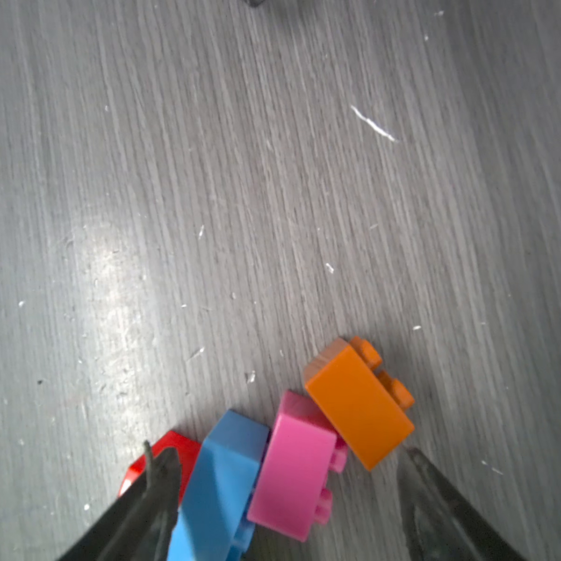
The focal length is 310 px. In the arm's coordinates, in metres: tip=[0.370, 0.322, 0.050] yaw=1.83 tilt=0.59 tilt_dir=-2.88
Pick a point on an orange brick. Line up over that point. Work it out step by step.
Orange brick: pixel (358, 409)
Going straight down, the gripper lands at: (304, 457)
Gap right in the picture ≈ 0.017 m
Gap up in the picture ≈ 0.014 m
Picture right, in the arm's axes = (cos(yaw), sin(yaw)) = (cos(1.83), sin(1.83)) = (-0.256, 0.967)
Picture up, in the arm's axes = (-sin(yaw), cos(yaw)) = (-0.967, -0.256)
Move = gap right · picture right + gap up · picture up = 0.017 · (-0.256, 0.967) + 0.014 · (-0.967, -0.256) = (-0.018, 0.013) m
Goal = tip + move = (0.370, 0.322) + (-0.018, 0.013) = (0.352, 0.335) m
Length of the move = √((-0.018)² + 0.013²) = 0.022 m
Lined up to begin with (within 0.02 m)? 0.022 ≥ 0.02, so no
